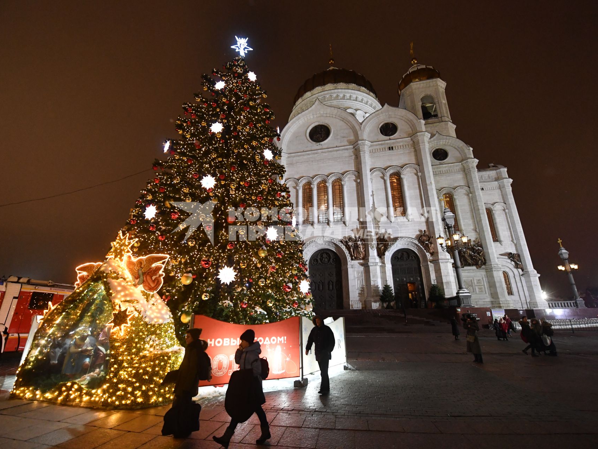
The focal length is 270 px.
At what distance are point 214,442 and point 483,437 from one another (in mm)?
3109

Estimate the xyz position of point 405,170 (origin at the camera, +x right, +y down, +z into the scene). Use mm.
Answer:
(8862, -4521, 22779)

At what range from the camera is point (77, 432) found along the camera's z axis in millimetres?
3380

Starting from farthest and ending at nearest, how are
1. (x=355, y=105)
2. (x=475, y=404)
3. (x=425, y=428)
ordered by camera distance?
(x=355, y=105) → (x=475, y=404) → (x=425, y=428)

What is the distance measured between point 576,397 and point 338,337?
430 cm

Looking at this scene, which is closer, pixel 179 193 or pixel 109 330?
pixel 109 330

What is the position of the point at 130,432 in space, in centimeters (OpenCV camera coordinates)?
(-206, 253, 336)

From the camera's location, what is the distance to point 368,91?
1314 inches

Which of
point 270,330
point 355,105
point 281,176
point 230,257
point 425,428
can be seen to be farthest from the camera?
point 355,105

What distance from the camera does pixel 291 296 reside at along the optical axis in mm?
7222

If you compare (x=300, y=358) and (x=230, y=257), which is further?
(x=230, y=257)

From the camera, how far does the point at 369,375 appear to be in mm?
6218

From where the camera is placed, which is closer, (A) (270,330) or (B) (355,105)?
(A) (270,330)

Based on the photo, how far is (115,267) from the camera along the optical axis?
4.95 meters

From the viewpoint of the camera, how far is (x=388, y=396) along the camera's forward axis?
15.4 ft

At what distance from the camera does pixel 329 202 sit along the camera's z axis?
22.8 m

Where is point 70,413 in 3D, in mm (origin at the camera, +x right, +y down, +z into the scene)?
(-3349, 2754, 4045)

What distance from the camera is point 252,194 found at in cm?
753

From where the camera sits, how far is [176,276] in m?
6.54

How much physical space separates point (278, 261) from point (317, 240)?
14535 millimetres

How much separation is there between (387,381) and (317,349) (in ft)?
5.66

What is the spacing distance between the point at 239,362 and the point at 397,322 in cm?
1473

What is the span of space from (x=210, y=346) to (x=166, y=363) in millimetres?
808
